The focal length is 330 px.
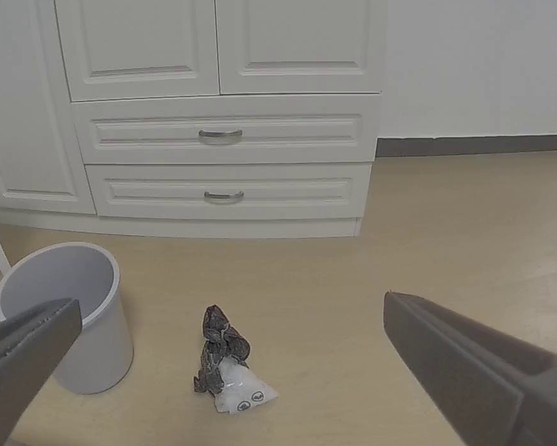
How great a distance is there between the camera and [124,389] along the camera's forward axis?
0.60 m

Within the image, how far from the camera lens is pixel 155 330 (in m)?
0.73

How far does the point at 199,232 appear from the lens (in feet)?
3.22

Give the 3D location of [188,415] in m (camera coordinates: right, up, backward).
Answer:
(-0.153, -0.368, -0.583)

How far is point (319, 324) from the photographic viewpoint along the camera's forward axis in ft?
2.54

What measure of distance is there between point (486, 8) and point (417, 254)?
1090 millimetres

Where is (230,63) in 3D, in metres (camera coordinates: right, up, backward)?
(-0.104, 0.361, -0.683)

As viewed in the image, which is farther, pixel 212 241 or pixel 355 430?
pixel 212 241

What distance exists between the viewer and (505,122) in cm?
144.2

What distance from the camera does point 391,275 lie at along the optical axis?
90.3 cm

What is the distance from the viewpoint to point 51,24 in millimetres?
573

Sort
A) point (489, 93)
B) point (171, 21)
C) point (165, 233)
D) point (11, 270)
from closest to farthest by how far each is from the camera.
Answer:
1. point (11, 270)
2. point (171, 21)
3. point (165, 233)
4. point (489, 93)

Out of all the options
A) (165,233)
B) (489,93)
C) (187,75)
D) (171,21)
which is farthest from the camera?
(489,93)

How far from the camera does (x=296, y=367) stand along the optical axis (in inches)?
26.99

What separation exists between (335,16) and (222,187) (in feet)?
1.70

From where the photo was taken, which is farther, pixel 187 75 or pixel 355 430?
pixel 187 75

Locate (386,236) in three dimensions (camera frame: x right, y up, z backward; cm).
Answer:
(33.7, -4.7, -104.1)

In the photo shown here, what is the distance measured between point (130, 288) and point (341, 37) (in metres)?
0.81

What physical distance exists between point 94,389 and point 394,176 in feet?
4.08

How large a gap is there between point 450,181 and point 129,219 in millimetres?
1238

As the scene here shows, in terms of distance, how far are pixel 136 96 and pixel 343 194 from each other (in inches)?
23.93

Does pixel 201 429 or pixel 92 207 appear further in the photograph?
pixel 92 207

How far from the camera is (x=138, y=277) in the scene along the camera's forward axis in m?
0.85
